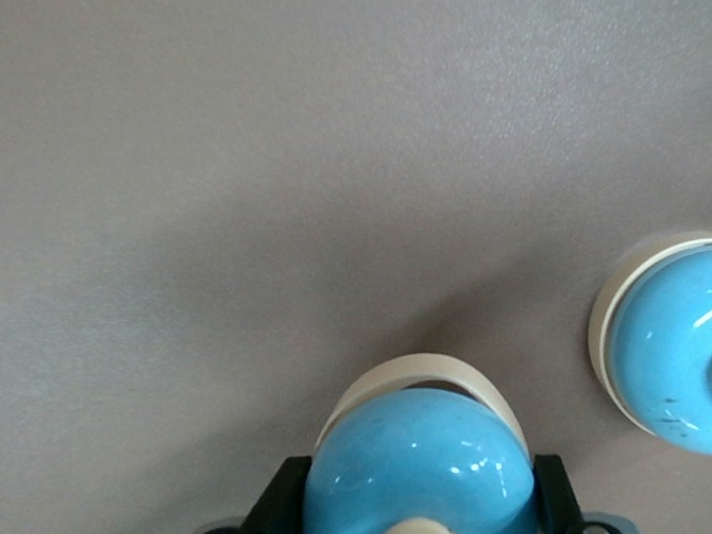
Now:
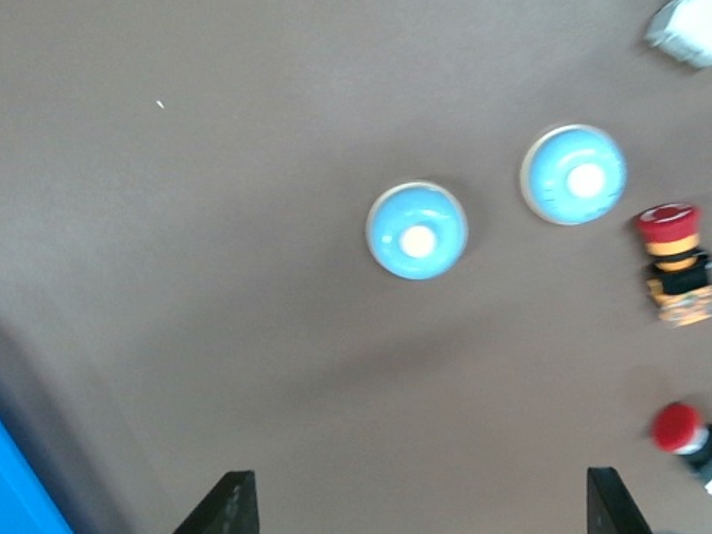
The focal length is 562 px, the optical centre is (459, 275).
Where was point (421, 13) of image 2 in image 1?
[345, 41]
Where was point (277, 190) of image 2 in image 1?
[103, 422]
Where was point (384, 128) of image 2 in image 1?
[297, 282]
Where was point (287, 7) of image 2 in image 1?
[66, 65]
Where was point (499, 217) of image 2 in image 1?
[556, 432]
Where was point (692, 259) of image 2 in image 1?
out of view
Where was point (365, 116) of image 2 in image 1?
[255, 263]
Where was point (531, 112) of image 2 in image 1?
[602, 216]
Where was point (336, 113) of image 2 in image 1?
[197, 264]
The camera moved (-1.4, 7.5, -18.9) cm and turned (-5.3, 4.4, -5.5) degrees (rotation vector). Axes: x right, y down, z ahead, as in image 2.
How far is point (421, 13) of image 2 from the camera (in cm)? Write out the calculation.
Match in image 1: (345, 41)
Lens distortion: small
Without the rotation = (345, 41) rotated by (5.3, -4.4, 5.5) degrees = (320, -40)
Disparity in x = 320 − 421 = -101 px
Pixels from centre = 320 − 459 = -139 px
Depth = (focal length × move right − pixels from centre × move ahead) ÷ disparity = (562 × (-1.4) − (-139) × (-18.9)) ÷ (-101) = (-786.8 − 2627.1) ÷ (-101) = -3413.9 ÷ (-101) = 33.8 cm
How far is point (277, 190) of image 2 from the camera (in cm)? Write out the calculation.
Match in image 1: (103, 422)
Lens distortion: small
Without the rotation = (103, 422) rotated by (5.3, -4.4, 5.5) degrees = (36, 336)
Disparity in x = 36 − 277 = -241 px
Pixels from centre = 36 − 459 = -423 px
Depth = (focal length × move right − pixels from centre × move ahead) ÷ disparity = (562 × (-1.4) − (-423) × (-18.9)) ÷ (-241) = (-786.8 − 7994.7) ÷ (-241) = -8781.5 ÷ (-241) = 36.4 cm
